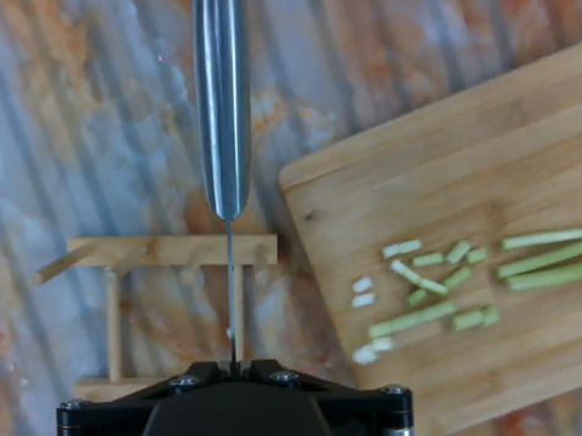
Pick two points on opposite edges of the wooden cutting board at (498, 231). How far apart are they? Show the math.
Real size ~ 23.7 cm
Edge pixels: (448, 99), (559, 391)
Apparent size = sqrt((559 - 448)**2 + (391 - 99)**2) = 312 px
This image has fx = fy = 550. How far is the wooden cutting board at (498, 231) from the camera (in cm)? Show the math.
Depth = focal length * real size / apparent size = 550 * 23.7 / 312 = 41.8 cm
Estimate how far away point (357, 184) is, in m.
0.401
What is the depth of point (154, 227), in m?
0.425
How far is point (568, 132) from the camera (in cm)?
39.2
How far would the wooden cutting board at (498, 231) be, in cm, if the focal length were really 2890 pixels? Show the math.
Depth = focal length * real size / apparent size = 2890 * 23.7 / 312 = 219.5 cm
